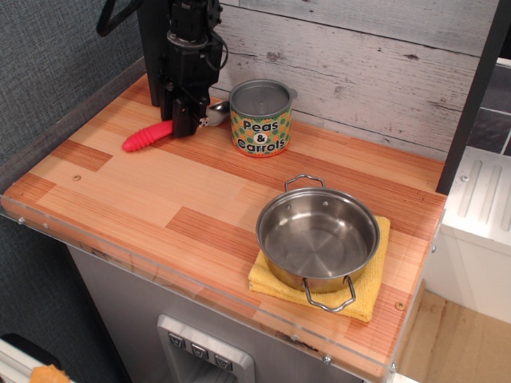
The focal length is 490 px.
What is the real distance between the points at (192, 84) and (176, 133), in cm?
5.9
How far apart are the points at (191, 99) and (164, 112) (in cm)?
5.8
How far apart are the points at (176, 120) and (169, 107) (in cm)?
3.6
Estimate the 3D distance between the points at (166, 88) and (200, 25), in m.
0.09
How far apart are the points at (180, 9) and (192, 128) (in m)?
0.13
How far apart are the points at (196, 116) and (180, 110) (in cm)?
1.9
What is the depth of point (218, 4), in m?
0.47
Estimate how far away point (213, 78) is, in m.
0.51
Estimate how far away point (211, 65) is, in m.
0.50
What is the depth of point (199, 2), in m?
0.46
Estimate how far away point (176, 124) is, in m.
0.52
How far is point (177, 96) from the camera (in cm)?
52.0
